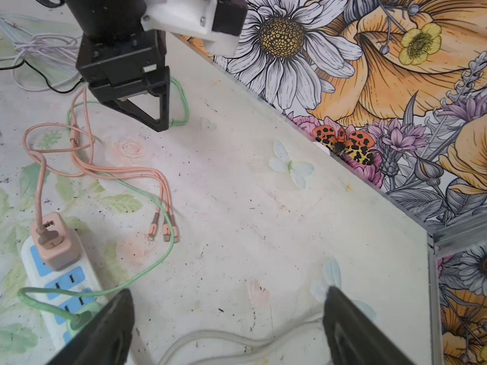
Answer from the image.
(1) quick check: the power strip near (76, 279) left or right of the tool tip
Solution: Left
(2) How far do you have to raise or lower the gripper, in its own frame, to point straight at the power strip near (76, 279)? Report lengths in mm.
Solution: Down 124 mm
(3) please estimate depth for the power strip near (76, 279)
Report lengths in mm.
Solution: 249 mm
